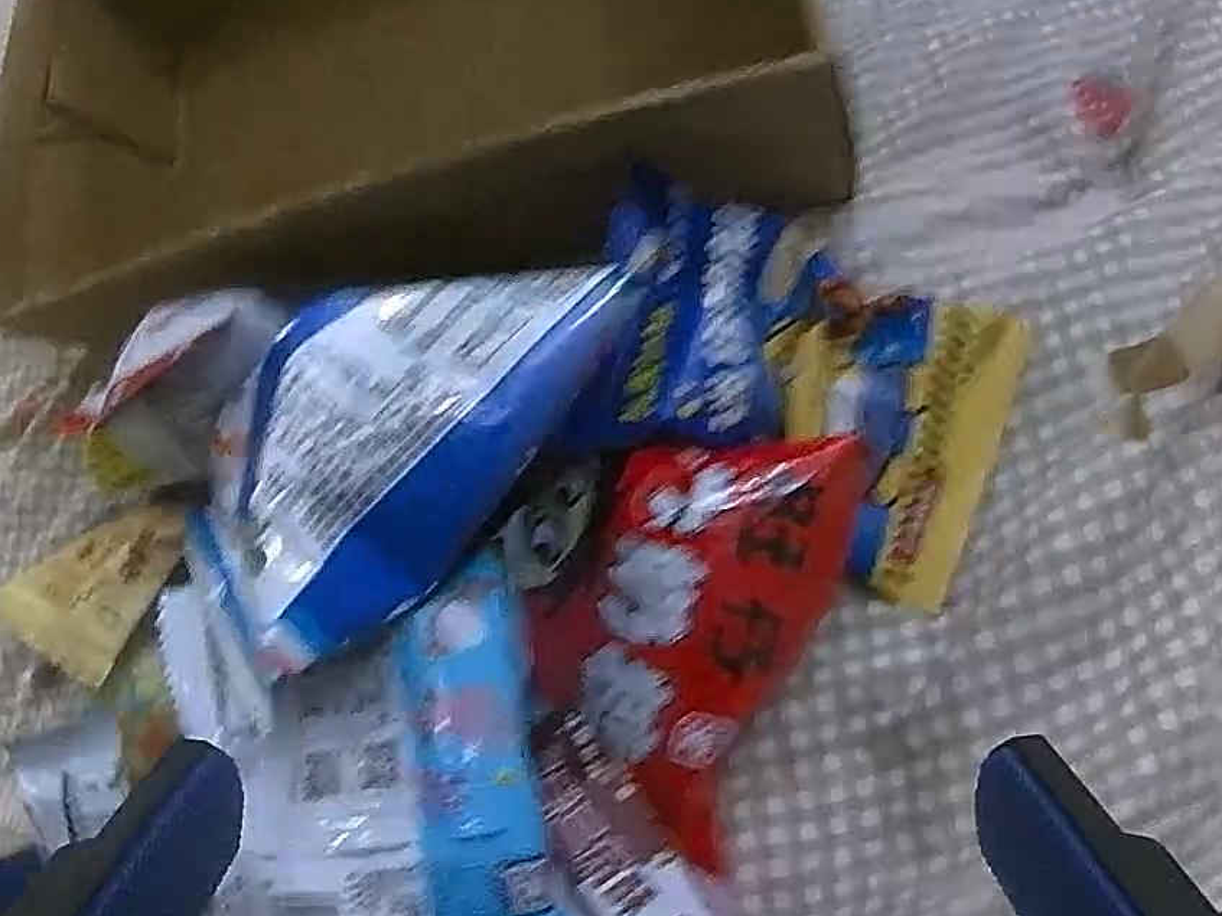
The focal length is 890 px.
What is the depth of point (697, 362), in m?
0.190
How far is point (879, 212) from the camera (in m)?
0.244
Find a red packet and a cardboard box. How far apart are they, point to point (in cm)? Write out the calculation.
Red packet: pixel (706, 584), depth ≈ 17.5 cm
Cardboard box: pixel (377, 25), depth ≈ 31.8 cm
Difference across the image ≈ 23.8 cm
Depth difference = 31.8 − 17.5 = 14.3 cm
Straight-line distance = √(difference across the image² + depth difference²) = √(23.8² + 14.3²) = 27.8 cm
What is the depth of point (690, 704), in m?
0.175
